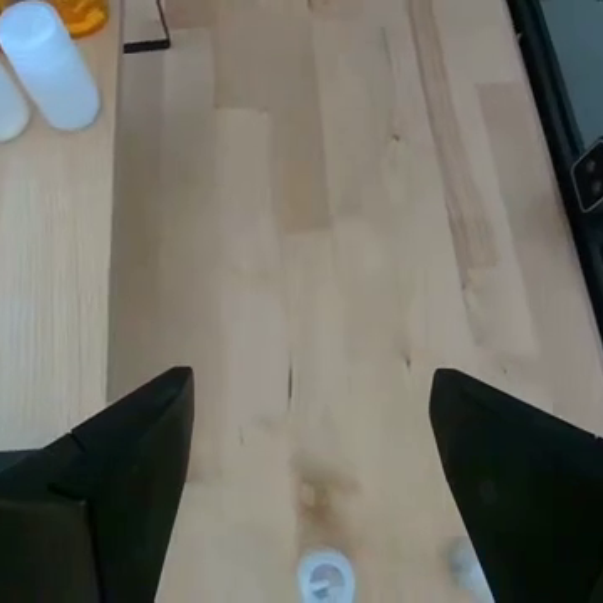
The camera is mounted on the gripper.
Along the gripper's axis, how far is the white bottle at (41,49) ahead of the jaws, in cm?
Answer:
19.3 centimeters
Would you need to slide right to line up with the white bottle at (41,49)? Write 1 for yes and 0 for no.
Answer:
0
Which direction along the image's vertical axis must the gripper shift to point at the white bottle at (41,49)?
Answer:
Up
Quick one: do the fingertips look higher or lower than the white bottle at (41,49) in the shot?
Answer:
Lower
